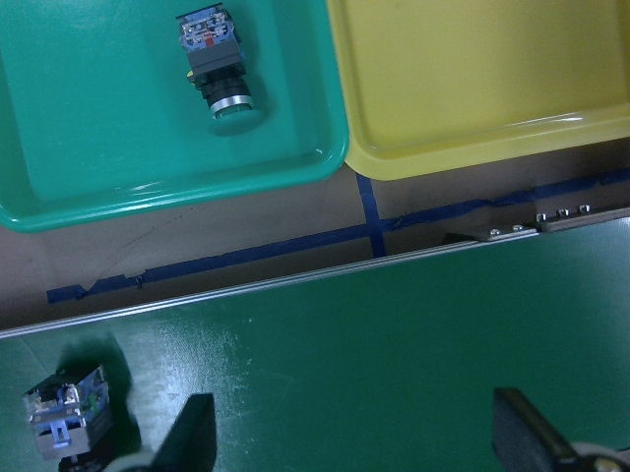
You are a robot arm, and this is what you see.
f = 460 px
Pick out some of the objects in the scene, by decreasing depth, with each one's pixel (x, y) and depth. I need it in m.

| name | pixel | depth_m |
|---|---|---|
| yellow plastic tray | [429, 86] | 0.335 |
| green plastic tray | [101, 117] | 0.326 |

